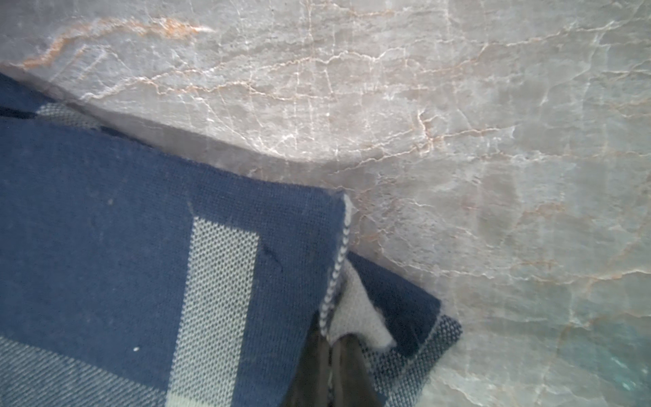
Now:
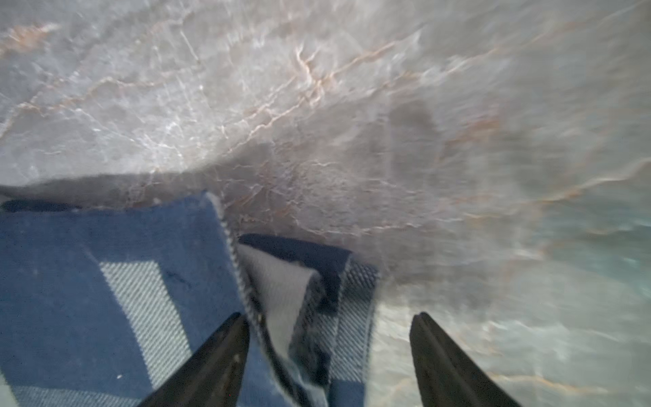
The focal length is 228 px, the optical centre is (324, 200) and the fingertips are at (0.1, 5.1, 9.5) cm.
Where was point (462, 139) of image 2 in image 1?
[536, 213]
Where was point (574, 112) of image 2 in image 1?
[618, 214]
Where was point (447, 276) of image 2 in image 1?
[510, 330]
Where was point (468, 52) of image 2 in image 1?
[547, 151]
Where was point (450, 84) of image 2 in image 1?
[532, 169]
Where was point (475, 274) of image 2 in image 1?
[534, 333]
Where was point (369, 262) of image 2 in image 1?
[444, 306]
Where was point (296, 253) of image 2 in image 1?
[384, 286]
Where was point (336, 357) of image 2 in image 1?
[391, 404]
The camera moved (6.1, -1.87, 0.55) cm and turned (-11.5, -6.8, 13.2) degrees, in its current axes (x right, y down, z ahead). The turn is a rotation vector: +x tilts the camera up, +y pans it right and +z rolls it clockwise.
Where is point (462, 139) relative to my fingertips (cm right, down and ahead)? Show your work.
In image 1: (536, 213)
Lens distortion: small
Corrected for the turn = (536, 213) rotated by (11.5, 6.8, -13.2) degrees = (593, 105)
Parallax in x = 593 - 462 = 131 px
Pixels from centre = 593 - 324 = 269 px
Depth = (focal length * move right - pixels from centre * move ahead) / parallax = (228 * 6.1 - 269 * 0.55) / 131 = (1390.8 - 147.95) / 131 = 1242.85 / 131 = 9.5 cm
Right of the camera = (x - centre x) * depth / focal length = (462 - 324) * 9.5 / 228 = 5.8 cm
Down from the camera = (y - centre y) * depth / focal length = (139 - 200) * 9.5 / 228 = -2.5 cm
Offset = (right, down, depth) - fingertips = (5.8, -2.5, 9.5) - (0.1, 5.1, 9.5) = (5.7, -7.6, 0.0) cm
Between the fingers? no
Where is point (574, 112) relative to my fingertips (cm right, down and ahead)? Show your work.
In image 1: (618, 214)
Lens distortion: small
Corrected for the turn = (618, 214) rotated by (11.5, 6.8, -13.2) degrees = (708, 79)
Parallax in x = 708 - 574 = 134 px
Pixels from centre = 708 - 324 = 384 px
Depth = (focal length * move right - pixels from centre * move ahead) / parallax = (228 * 6.1 - 384 * 0.55) / 134 = (1390.8 - 211.2) / 134 = 1179.6 / 134 = 8.8 cm
Right of the camera ~ 9.7 cm
Down from the camera ~ -3.2 cm
Offset = (right, down, depth) - fingertips = (9.7, -3.2, 8.8) - (0.1, 5.1, 9.5) = (9.6, -8.3, -0.7) cm
Between the fingers? no
